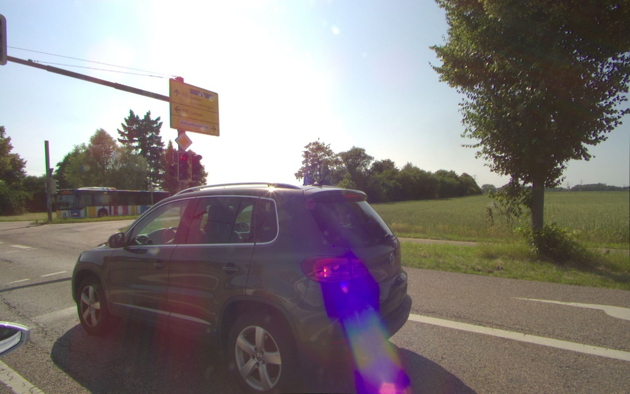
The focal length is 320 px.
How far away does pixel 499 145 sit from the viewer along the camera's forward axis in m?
8.68

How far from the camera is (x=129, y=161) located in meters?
45.0

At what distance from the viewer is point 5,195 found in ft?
158

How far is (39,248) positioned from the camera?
10.9m

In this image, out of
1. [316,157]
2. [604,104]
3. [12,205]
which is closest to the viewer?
[604,104]

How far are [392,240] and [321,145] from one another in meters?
70.4

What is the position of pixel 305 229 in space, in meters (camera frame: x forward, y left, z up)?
(2.44, 0.07, -0.19)

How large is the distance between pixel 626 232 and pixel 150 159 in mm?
63941

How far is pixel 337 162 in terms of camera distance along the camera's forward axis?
5070cm

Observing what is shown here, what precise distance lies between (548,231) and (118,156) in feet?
163

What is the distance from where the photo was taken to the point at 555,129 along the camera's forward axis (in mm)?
6791

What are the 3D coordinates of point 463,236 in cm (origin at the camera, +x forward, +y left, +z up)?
(1462, -674, -145)

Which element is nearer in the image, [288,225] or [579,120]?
[288,225]

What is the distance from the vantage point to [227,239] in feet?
9.08

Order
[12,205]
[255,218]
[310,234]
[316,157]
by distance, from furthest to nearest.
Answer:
[316,157]
[12,205]
[255,218]
[310,234]

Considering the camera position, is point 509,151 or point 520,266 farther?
point 509,151

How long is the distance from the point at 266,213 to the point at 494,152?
8283 millimetres

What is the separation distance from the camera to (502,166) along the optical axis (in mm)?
8780

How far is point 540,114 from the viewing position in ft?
23.8

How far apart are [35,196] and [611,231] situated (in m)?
81.4

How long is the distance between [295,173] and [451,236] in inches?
2315

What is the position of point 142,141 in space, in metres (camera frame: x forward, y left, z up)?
(61.20, 32.77, 11.21)

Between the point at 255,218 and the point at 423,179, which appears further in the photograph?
the point at 423,179
